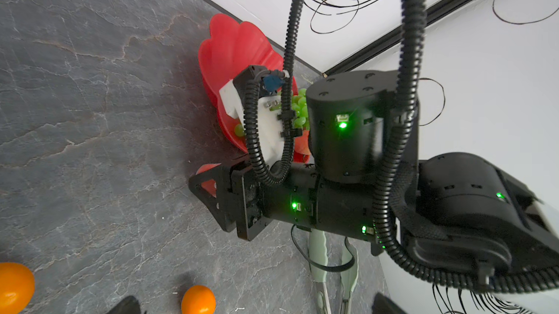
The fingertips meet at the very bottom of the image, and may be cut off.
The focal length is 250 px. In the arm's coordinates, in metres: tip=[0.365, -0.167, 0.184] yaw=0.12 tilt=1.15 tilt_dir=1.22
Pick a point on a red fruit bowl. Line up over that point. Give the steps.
Red fruit bowl: at (238, 46)
Where the gripper would land: (97, 307)
Gap right in the image: about 0.109 m
Gap up in the image: about 0.363 m
Image right, in the arm's axes = (cos(yaw), sin(yaw)) = (cos(0.12), sin(0.12)) = (0.993, 0.120)
Image up, in the arm's axes = (-sin(yaw), cos(yaw)) = (-0.120, 0.993)
Move = gap right * image right + gap up * image up = 0.109 * (0.993, 0.120) + 0.363 * (-0.120, 0.993) = (0.065, 0.374) m
New position = tip + move = (0.365, -0.167) + (0.065, 0.374) = (0.430, 0.207) m
Distance to move = sqrt(0.065^2 + 0.374^2) = 0.380 m
Lined up before moving (within 0.02 m)? 0.380 >= 0.02, so no
